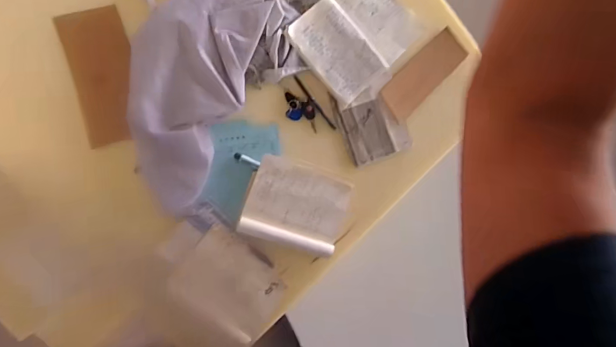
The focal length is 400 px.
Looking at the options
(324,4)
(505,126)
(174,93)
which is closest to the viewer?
(505,126)

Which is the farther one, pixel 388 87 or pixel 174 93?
pixel 388 87

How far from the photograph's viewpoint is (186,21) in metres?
0.725

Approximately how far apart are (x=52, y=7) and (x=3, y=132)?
245mm

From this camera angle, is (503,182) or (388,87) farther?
(388,87)

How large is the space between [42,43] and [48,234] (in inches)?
14.43

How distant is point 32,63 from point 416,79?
0.747m

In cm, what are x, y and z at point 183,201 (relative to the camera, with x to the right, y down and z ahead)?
(-22.7, 5.0, 74.6)

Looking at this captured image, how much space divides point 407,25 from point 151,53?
20.41 inches

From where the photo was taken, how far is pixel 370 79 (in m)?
0.837

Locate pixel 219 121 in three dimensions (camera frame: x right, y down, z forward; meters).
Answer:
(-0.165, -0.098, 0.757)

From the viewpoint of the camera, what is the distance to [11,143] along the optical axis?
0.755 meters

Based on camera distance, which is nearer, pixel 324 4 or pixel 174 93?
pixel 174 93

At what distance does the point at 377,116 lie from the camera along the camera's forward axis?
84.4 cm

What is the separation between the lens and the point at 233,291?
0.772 meters

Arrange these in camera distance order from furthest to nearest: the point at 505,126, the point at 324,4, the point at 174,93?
the point at 324,4, the point at 174,93, the point at 505,126

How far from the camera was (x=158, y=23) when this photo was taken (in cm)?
71.8

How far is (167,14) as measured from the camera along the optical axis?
28.30 inches

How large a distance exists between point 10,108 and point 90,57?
0.173m

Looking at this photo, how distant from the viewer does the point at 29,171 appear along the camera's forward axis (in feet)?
2.522

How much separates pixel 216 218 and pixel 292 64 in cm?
33.5

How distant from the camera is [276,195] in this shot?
79.7 centimetres

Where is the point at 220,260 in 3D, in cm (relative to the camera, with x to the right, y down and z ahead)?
(-16.2, 16.0, 76.6)
